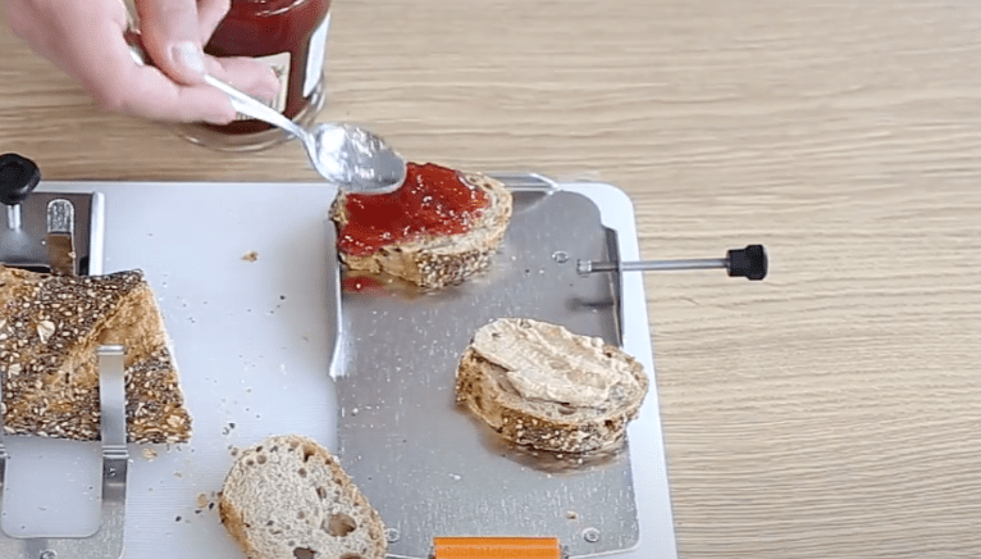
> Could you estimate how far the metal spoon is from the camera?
approx. 0.842 metres
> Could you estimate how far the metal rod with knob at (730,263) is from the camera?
approx. 0.822 metres
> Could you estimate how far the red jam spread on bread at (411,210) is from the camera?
approx. 0.817 metres
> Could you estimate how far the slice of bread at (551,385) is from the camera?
approx. 0.776 metres
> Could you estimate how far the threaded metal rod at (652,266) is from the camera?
approx. 0.823 metres
